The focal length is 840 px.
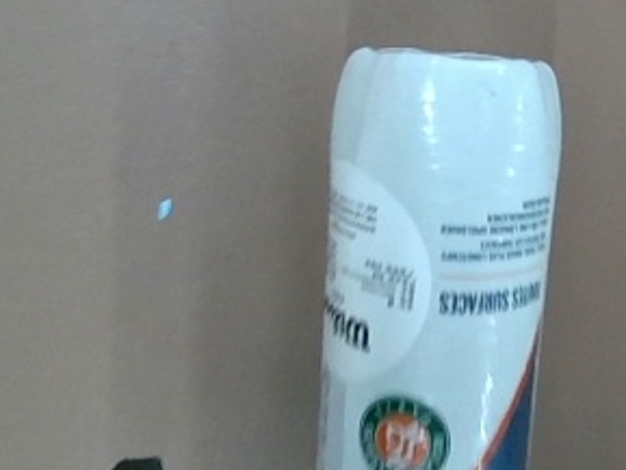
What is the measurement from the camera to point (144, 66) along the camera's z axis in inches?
11.87

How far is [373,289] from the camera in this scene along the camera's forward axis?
257 mm

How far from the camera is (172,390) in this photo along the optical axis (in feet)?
1.091

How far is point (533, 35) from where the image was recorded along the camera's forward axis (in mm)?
300

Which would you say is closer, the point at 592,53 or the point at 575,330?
the point at 592,53

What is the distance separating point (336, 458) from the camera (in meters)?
0.279

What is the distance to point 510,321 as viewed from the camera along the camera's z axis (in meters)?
0.255

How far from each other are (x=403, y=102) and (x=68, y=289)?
0.486 feet

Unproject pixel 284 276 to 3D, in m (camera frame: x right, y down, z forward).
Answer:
(-0.009, 0.015, 0.322)

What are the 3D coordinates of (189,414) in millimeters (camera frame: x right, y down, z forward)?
(-45, 67, 335)

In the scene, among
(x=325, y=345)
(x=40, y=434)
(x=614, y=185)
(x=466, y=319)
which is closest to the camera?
(x=466, y=319)

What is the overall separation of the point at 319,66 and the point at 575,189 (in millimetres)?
109

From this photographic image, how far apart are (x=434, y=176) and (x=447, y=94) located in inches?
0.96

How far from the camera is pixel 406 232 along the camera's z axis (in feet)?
0.814

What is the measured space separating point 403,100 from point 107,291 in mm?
139

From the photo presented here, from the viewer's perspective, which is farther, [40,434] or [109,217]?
[40,434]

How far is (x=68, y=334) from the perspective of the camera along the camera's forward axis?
0.326 m

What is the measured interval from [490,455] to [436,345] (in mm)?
42

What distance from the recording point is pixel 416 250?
0.248 meters

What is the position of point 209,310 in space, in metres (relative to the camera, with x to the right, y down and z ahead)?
(-0.037, 0.027, 0.325)

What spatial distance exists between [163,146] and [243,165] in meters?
0.028

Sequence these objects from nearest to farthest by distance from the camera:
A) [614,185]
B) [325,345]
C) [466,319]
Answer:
[466,319] < [325,345] < [614,185]
